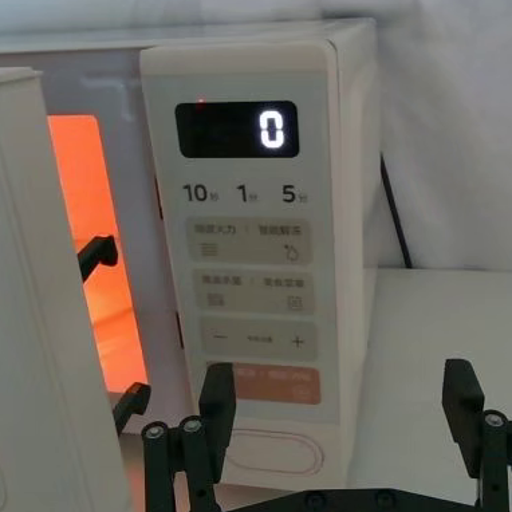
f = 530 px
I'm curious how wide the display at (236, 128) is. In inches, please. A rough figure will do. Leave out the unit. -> 1
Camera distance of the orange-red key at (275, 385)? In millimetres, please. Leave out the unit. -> 264
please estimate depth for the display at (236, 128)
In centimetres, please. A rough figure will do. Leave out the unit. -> 22
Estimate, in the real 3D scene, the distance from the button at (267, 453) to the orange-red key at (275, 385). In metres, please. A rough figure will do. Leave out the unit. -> 0.05
